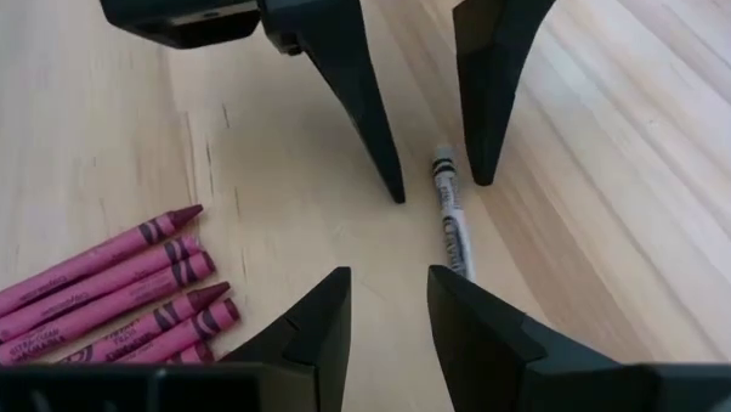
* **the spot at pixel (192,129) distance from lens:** 7 inches
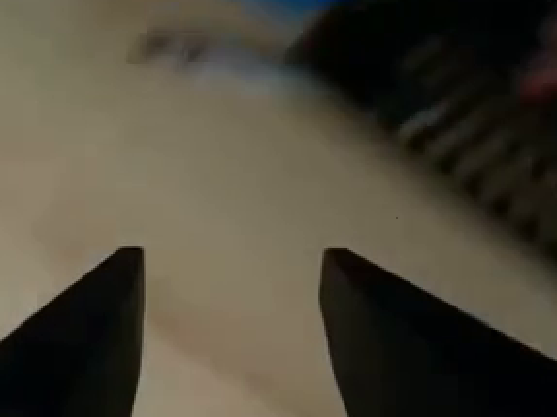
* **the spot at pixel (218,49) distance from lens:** 7 inches
